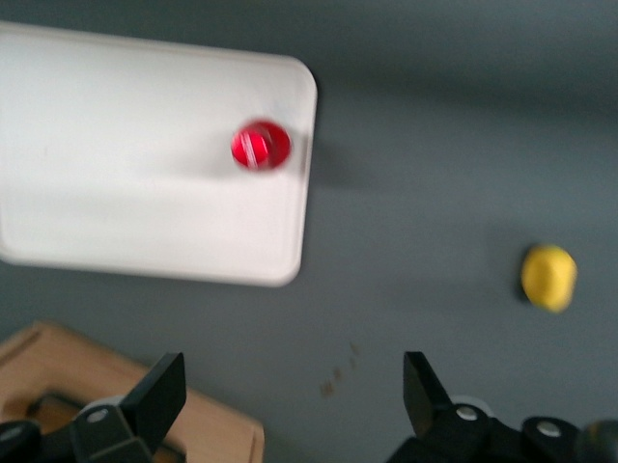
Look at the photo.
**Which is closer to the camera if you compare the surface at (410,22) and the surface at (395,292)? Answer in a sentence.**
The surface at (410,22) is closest.

**Is the surface at (78,131) or the surface at (264,415) the nearer one? Tell me briefly.**
Should be the surface at (78,131).

**What's the depth to the surface at (496,186), in inches? Answer in a sentence.**
It's roughly 18.3 inches from the lens.

